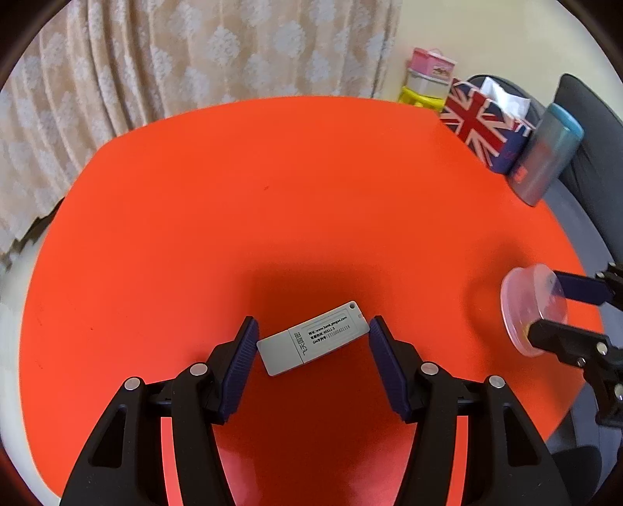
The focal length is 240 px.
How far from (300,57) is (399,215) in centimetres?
101.6

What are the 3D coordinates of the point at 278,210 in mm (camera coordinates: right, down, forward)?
(-29, -42, 185)

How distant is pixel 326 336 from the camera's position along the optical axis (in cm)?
11.7

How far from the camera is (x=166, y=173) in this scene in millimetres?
207

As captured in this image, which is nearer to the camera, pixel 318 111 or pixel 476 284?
pixel 476 284

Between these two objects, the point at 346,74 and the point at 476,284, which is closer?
the point at 476,284

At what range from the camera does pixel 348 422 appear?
0.11 meters

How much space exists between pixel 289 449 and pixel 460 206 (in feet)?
0.84

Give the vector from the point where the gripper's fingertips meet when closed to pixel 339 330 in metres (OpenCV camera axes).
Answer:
(0.013, -0.001, -0.012)

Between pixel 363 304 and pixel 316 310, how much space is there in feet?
0.10

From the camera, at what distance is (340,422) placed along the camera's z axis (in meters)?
0.11

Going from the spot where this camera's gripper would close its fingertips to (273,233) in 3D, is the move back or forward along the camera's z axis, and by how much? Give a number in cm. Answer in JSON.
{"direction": "forward", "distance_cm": 4.2}

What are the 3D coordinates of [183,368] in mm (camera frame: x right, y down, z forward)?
(-78, 62, 117)

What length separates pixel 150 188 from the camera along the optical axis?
0.637ft

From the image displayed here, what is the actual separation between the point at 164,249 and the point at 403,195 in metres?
0.21

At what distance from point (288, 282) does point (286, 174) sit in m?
0.11

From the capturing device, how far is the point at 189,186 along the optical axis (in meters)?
0.20

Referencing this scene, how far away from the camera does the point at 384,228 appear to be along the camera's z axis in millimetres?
184

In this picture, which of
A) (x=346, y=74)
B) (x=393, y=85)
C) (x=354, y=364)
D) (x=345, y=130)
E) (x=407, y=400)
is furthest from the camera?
(x=393, y=85)

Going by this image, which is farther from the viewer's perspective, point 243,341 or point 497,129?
point 497,129

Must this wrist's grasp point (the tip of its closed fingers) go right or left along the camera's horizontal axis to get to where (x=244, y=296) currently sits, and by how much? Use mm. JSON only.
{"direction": "left", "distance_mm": 44}

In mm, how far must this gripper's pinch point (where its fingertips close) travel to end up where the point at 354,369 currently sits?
35

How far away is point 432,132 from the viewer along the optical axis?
11.90 inches

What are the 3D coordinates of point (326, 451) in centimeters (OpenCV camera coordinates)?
(0.6, 10.1, 10.0)

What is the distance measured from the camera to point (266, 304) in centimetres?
14.4

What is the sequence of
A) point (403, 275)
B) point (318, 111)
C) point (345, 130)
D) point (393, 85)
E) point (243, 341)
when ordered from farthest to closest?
point (393, 85)
point (318, 111)
point (345, 130)
point (403, 275)
point (243, 341)

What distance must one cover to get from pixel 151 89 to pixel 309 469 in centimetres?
114.2
